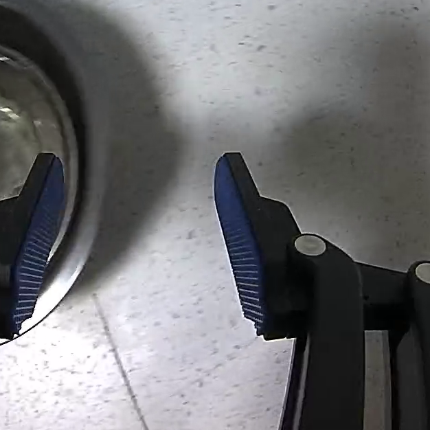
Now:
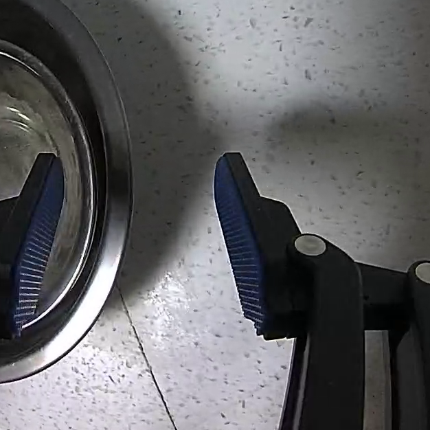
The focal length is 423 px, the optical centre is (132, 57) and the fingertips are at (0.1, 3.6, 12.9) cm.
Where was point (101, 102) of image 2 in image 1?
[88, 107]
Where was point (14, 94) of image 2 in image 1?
[5, 95]
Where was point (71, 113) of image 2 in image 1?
[62, 115]
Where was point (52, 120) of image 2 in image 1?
[42, 120]
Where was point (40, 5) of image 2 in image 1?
[38, 19]
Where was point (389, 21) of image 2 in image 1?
[332, 50]
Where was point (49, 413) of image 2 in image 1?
[16, 397]
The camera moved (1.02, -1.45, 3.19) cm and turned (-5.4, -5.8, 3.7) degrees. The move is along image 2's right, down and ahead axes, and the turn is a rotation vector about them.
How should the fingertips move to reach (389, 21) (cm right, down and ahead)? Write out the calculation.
In image 1: (332, 50)
Lens distortion: too large to triangulate
Depth ≈ 16.8 cm
Right of the camera ≈ 11.8 cm
Down from the camera ≈ -1.6 cm
Offset = (right, down, depth) - fingertips = (11.8, -1.6, 16.8) - (0.1, 3.6, 12.9) = (11.7, -5.2, 3.9) cm
Would closing now pinch that exact spot? no
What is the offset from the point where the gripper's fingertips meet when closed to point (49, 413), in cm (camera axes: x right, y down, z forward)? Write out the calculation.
In image 1: (16, 397)
Lens distortion: too large to triangulate
Depth ≈ 15.9 cm
Right of the camera ≈ -4.4 cm
Down from the camera ≈ 18.7 cm
Offset = (right, down, depth) - fingertips = (-4.4, 18.7, 15.9) - (0.1, 3.6, 12.9) = (-4.5, 15.1, 3.0) cm
Would closing now pinch that exact spot? no
